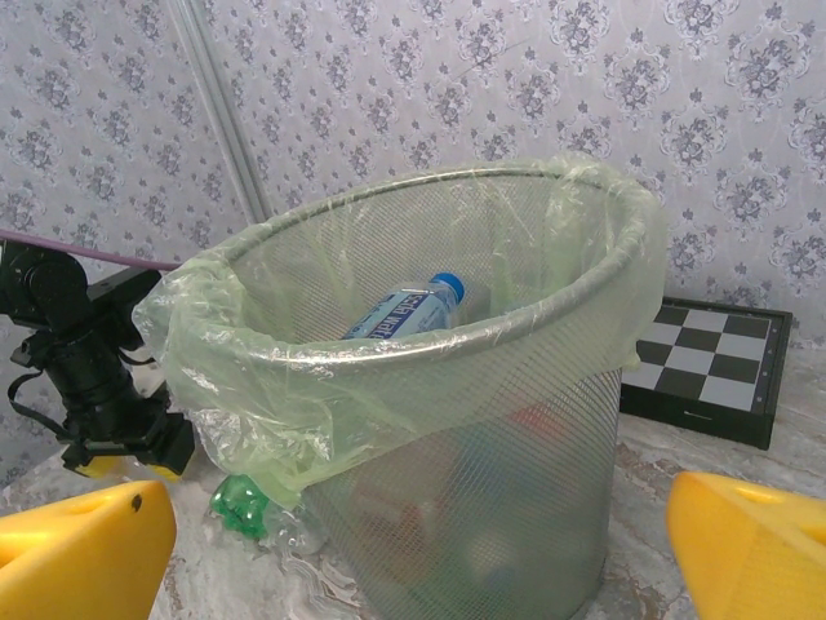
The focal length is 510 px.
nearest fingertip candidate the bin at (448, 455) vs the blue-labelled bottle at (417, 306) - The bin.
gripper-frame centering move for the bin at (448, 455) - Right 0.015 m, then down 0.086 m.
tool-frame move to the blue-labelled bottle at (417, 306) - Right 0.002 m, then down 0.081 m, then forward 0.263 m.
